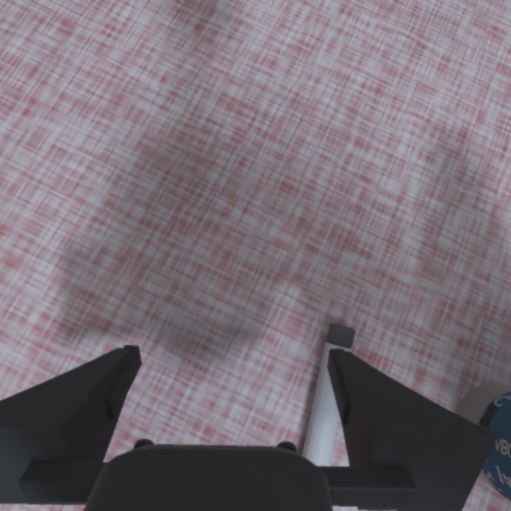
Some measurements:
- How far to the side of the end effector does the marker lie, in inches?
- 1.6 inches to the right.
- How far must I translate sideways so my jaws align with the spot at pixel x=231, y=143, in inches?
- 0.2 inches to the left.
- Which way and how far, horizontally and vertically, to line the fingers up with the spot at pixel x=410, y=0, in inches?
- 4.0 inches to the right and 6.2 inches up.
